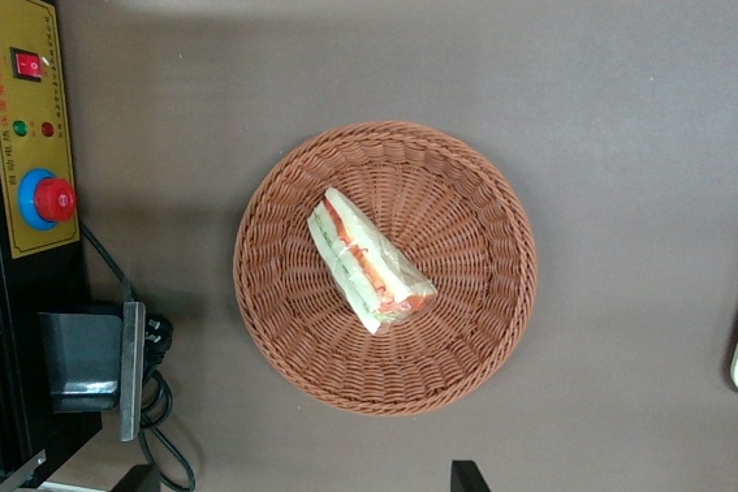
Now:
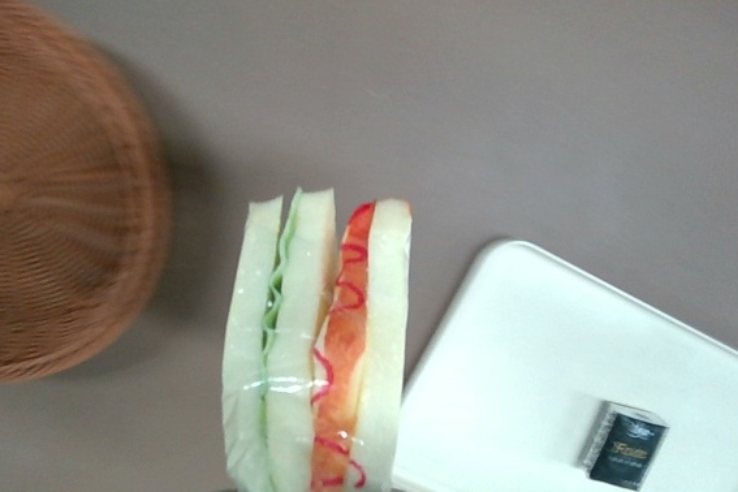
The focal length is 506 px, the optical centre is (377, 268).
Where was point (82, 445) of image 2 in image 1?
[486, 439]
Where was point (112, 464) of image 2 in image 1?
[513, 447]
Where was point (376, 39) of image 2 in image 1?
[642, 31]
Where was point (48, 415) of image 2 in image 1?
[455, 423]
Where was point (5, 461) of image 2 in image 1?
[431, 468]
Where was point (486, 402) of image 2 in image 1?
out of view
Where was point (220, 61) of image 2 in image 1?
[520, 101]
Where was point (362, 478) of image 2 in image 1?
moved
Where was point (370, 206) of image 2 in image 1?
moved
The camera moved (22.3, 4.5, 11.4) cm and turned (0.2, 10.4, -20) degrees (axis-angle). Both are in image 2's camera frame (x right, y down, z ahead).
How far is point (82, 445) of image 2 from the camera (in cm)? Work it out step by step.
Same point in image 1: (486, 439)
Lens distortion: small
Corrected for the turn = (486, 439) rotated by (-0.2, -10.4, 20) degrees = (330, 450)
Disparity in x = 330 − 82 = 248 px
Pixels from centre = 330 − 377 = -47 px
Depth = (focal length × move right − pixels from centre × move ahead) ÷ disparity = (506 × 22.3 − (-47) × 11.4) ÷ 248 = (11283.8 − (-535.8)) ÷ 248 = 11819.6 ÷ 248 = 47.7 cm
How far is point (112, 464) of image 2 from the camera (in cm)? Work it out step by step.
Same point in image 1: (513, 447)
Lens distortion: small
Corrected for the turn = (513, 447) rotated by (-0.2, -10.4, 20) degrees = (352, 465)
Disparity in x = 352 − 112 = 240 px
Pixels from centre = 352 − 377 = -25 px
Depth = (focal length × move right − pixels from centre × move ahead) ÷ disparity = (506 × 22.3 − (-25) × 11.4) ÷ 240 = (11283.8 − (-285)) ÷ 240 = 11568.8 ÷ 240 = 48.2 cm
